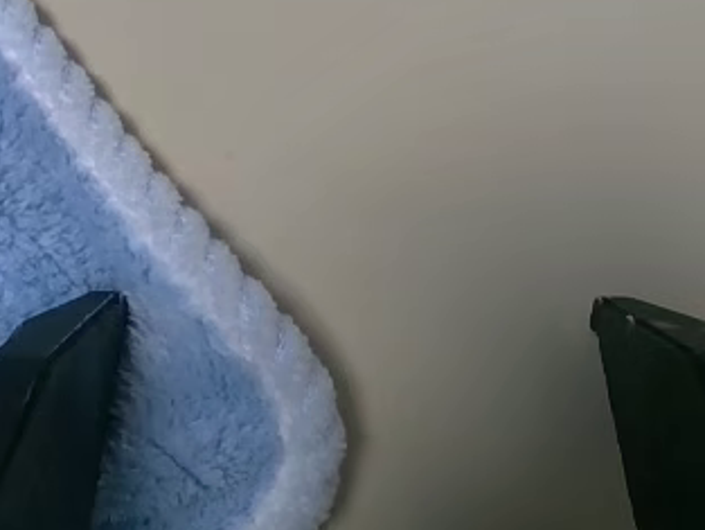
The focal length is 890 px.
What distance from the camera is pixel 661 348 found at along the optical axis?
10.5 centimetres

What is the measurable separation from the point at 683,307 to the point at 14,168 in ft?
0.314

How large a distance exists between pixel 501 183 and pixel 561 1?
1.16 inches

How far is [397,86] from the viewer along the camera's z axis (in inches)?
5.06

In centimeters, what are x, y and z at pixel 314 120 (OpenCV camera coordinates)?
(-0.6, -2.1, 12.7)

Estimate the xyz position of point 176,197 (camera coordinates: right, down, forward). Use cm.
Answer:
(-2.5, -1.0, 12.5)

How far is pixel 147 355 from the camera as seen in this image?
0.397 feet

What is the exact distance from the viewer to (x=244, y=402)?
12.1 centimetres

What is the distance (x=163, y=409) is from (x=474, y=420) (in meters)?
0.043

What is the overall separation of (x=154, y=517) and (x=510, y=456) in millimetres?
50

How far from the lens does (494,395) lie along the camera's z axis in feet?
0.413

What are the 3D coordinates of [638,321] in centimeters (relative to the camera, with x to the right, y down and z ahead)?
(3.4, 0.7, 11.0)

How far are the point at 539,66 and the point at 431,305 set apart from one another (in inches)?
1.51

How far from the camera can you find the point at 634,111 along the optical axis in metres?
0.132

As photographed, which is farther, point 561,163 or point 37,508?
point 561,163

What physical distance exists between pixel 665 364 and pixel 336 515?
0.156 feet

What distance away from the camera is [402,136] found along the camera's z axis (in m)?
0.128

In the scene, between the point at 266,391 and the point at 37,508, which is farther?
the point at 266,391

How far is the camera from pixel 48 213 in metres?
0.122

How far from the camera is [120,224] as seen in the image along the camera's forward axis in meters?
0.123

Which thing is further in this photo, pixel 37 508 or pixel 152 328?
pixel 152 328
